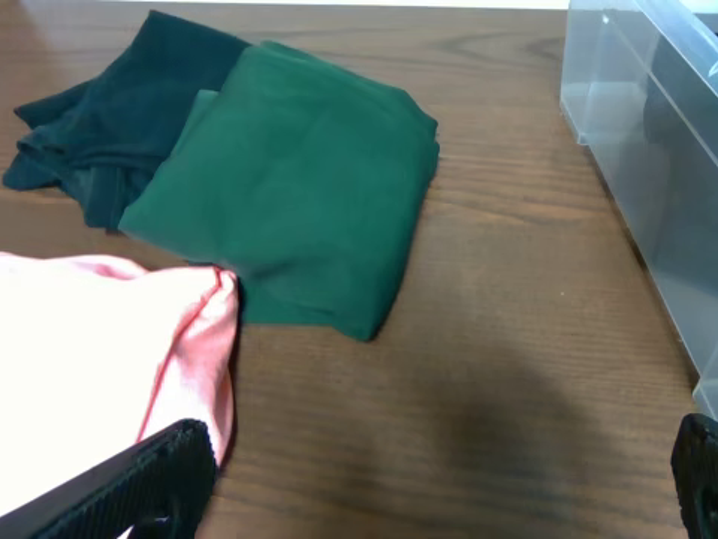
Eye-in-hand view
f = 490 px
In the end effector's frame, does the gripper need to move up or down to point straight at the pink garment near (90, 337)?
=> Go down.
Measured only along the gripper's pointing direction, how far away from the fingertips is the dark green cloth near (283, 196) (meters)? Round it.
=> Around 0.16 meters to go.
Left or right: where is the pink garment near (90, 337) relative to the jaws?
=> It's left for the pink garment near (90, 337).
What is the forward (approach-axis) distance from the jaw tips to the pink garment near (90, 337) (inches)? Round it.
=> Something like 4 inches.
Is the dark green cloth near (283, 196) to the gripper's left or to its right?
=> My answer: left.
